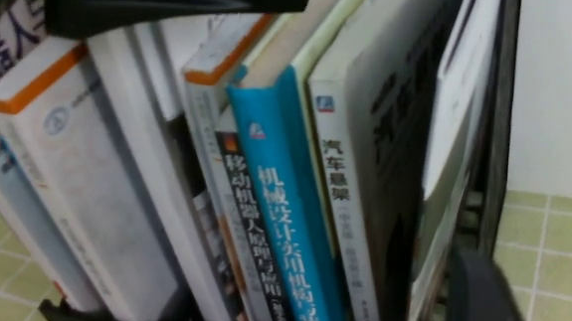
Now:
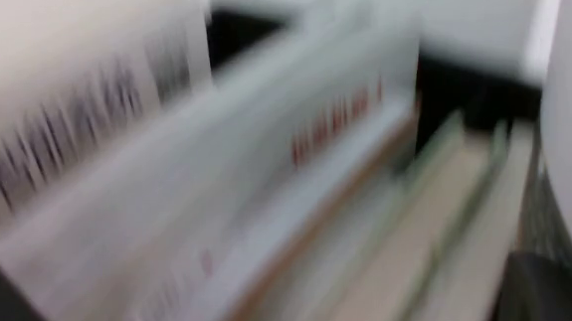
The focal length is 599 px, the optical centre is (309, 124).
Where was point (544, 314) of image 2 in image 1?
on the gripper
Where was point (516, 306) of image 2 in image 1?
on the gripper
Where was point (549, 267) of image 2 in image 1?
on the gripper
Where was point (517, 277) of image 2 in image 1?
on the gripper
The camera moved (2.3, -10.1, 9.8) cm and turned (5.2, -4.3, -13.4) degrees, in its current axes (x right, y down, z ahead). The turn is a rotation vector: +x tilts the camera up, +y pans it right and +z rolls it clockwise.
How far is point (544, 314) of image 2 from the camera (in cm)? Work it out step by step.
In image 1: it moves with the camera, so can't triangulate
Depth ≈ 8.6 cm
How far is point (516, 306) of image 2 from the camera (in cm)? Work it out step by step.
In image 1: it moves with the camera, so can't triangulate
Depth ≈ 9.8 cm
